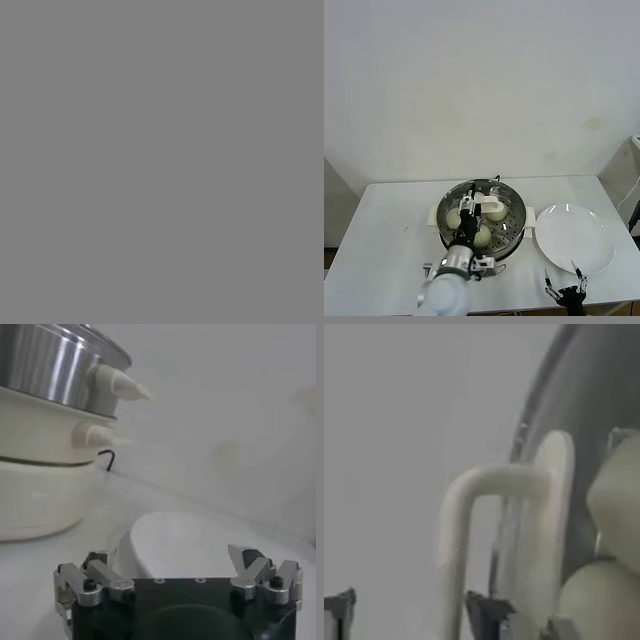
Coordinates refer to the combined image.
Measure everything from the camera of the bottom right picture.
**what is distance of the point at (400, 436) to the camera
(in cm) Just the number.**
55.3

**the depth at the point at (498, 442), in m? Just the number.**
0.595

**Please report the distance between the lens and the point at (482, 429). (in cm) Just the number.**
59.1

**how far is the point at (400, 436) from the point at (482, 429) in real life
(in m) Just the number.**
0.099

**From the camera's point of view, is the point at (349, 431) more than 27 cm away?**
Yes

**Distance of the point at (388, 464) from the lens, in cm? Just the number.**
54.1

